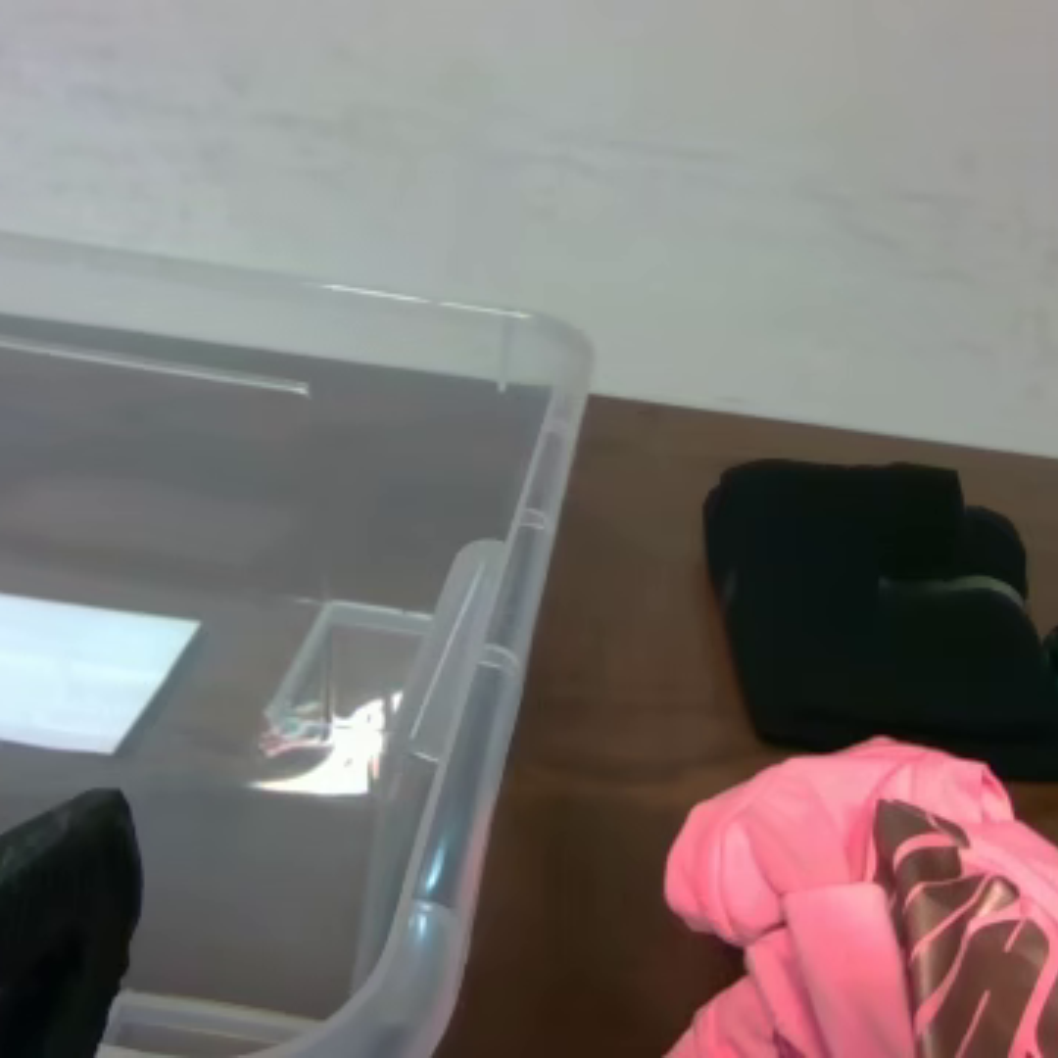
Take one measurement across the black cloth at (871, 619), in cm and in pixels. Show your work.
Physical size ~ 12.4 cm
Edges: (724, 616), (1030, 624)
Apparent size = sqrt((1030 - 724)**2 + (624 - 616)**2) = 306 px
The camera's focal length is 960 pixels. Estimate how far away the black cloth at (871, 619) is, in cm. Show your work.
Distance = focal length * physical size / apparent size = 960 * 12.4 / 306 = 38.9 cm
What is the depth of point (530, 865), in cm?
29.9
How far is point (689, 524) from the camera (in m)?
0.494
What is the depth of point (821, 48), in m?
0.510
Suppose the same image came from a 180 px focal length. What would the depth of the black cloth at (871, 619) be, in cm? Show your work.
Distance = focal length * physical size / apparent size = 180 * 12.4 / 306 = 7.3 cm
